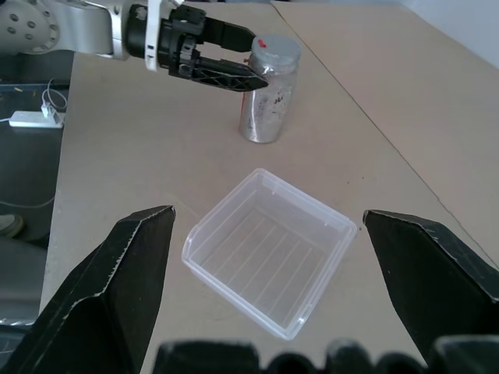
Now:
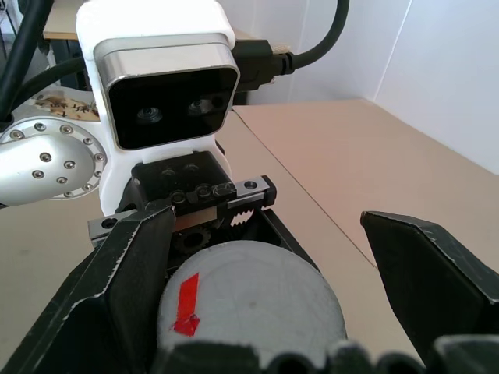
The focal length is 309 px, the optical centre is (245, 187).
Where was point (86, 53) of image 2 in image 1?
out of view
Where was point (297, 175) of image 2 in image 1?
[321, 60]
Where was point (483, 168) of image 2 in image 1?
out of view
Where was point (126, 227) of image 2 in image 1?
on the gripper
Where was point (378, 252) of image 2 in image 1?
on the gripper
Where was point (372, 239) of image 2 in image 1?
on the gripper
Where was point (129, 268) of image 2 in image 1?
on the gripper
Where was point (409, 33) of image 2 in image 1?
out of view
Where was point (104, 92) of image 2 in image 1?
out of view
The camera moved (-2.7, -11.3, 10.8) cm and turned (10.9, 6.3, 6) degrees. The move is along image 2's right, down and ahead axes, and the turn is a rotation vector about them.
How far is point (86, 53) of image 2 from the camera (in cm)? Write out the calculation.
In image 1: out of view, so can't triangulate
Estimated depth ~ 8.6 cm
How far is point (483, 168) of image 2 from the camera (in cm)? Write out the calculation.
In image 1: out of view, so can't triangulate
Estimated depth ~ 61.4 cm
